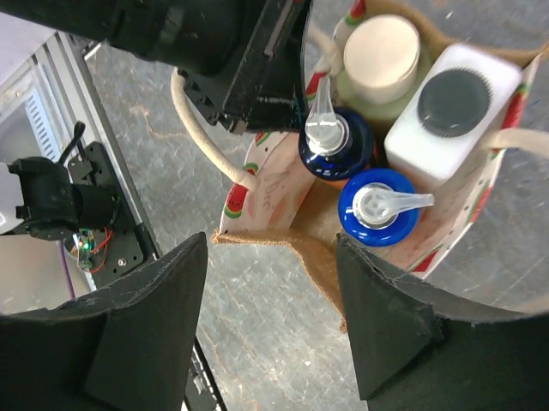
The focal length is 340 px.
spatial distance the white flat bottle at (450, 116) to the pale-green cylinder at (382, 56)	6.4 cm
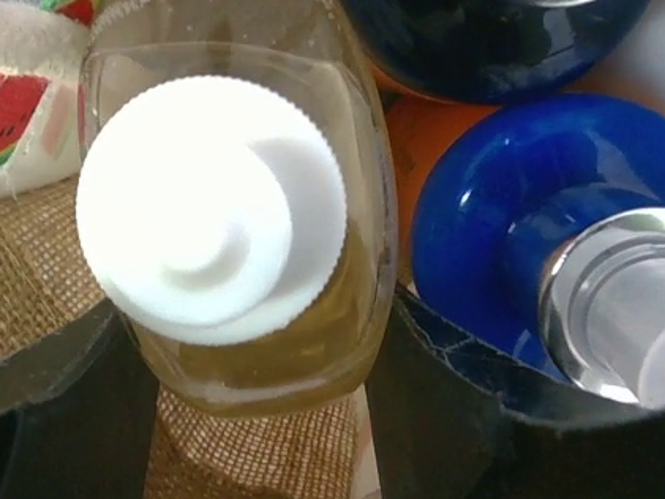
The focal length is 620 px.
spatial distance pixel (93, 232) to the beige pump bottle at (225, 225)	1.7 cm
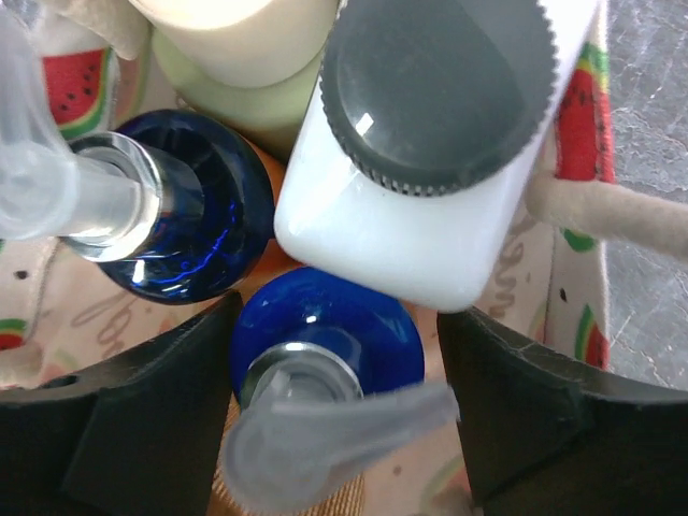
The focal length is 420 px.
spatial distance the grey cap at (430, 141) to pixel (326, 92)	1.9 cm
